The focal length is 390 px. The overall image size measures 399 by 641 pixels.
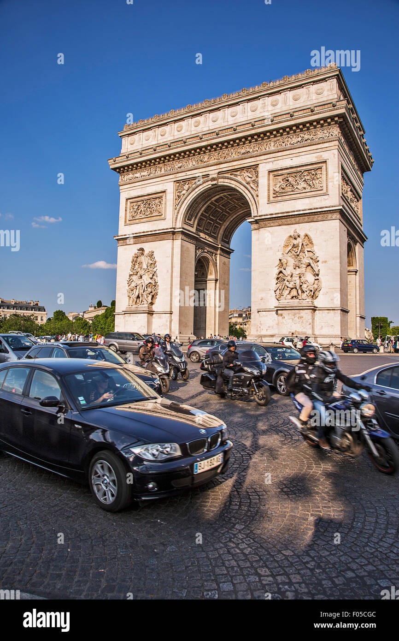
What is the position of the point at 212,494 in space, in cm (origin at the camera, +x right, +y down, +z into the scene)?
(13, 177, 393)

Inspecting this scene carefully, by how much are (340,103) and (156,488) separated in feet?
84.9

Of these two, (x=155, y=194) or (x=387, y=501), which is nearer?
(x=387, y=501)

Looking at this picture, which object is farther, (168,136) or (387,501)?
(168,136)

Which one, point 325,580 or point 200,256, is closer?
point 325,580

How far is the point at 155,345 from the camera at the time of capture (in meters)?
11.6

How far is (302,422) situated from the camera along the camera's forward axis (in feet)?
17.4

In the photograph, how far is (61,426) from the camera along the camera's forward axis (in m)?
3.91

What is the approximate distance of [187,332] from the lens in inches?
1146

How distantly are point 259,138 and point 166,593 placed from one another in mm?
27948

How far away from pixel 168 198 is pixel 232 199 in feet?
17.2

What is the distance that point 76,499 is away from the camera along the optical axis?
148 inches

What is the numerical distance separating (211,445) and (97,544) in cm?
132

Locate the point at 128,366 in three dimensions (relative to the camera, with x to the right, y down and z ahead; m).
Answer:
(-1.68, 1.10, 9.17)

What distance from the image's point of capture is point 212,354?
10.8 meters

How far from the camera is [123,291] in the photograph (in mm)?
30672

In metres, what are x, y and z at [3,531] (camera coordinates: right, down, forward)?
(-1.59, 1.71, 3.15)

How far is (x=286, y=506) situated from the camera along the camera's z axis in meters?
3.66

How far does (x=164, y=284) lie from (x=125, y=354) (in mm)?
7244

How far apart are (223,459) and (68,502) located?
1537mm

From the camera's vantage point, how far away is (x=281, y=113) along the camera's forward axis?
25.1 m
